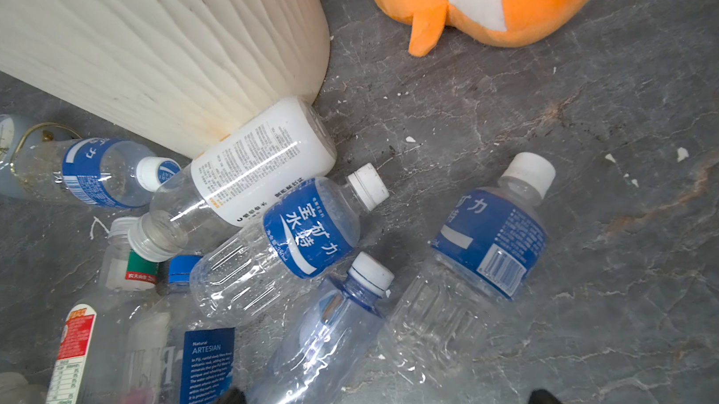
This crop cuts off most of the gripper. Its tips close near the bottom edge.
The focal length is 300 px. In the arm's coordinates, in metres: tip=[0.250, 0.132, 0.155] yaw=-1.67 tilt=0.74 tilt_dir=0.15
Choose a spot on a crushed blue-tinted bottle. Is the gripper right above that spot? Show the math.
Crushed blue-tinted bottle: at (322, 349)
Spot straight below the gripper: (426, 348)
Error right in the picture ≈ -0.064 m
Error up in the picture ≈ 0.005 m
Picture right, in the arm's axes = (cos(yaw), sin(yaw)) = (cos(-1.67), sin(-1.67)) = (-0.099, -0.995)
Picture up, in the arm's axes = (-sin(yaw), cos(yaw)) = (0.995, -0.099)
Move = error right × picture right + error up × picture up = -0.064 × (-0.099, -0.995) + 0.005 × (0.995, -0.099) = (0.011, 0.063) m
New position = tip + move = (0.250, 0.132) + (0.011, 0.063) = (0.261, 0.195) m
Distance to move = √(0.011² + 0.063²) = 0.064 m
Lined up (within 0.02 m)? 0.064 ≥ 0.02, so no
